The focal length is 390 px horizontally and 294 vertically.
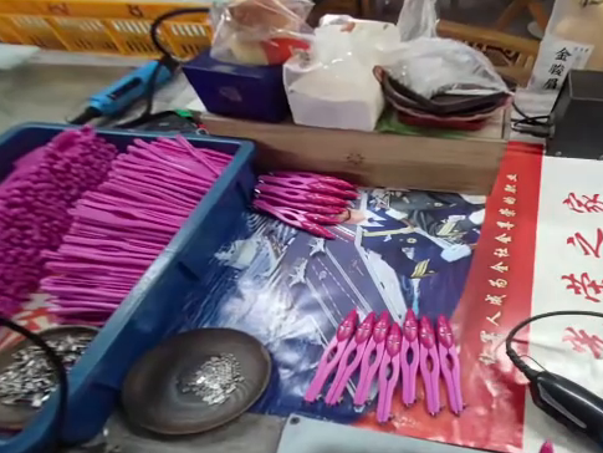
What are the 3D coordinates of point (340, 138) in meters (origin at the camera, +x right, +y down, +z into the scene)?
(0.049, -0.127, 0.488)

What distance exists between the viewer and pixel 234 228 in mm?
509

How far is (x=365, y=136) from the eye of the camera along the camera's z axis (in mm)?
477

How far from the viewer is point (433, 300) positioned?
0.37m

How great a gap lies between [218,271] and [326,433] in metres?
0.25

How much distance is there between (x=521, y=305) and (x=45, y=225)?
1.655 feet

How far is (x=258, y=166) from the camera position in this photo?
21.75 inches

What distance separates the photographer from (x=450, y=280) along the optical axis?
15.11 inches

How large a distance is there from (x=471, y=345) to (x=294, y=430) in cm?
18.0

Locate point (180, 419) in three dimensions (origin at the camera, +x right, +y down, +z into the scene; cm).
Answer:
(-10.0, 20.9, 32.4)

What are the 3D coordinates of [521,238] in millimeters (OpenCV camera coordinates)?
(247, 12, 410)

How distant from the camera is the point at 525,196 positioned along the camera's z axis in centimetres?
46.1

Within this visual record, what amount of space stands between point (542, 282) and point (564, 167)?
0.25 metres

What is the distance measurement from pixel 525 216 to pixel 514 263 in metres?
0.09

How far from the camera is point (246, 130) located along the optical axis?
0.52m

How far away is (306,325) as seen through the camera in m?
0.38

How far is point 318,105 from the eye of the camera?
45.0 cm

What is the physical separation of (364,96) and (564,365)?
15.42 inches
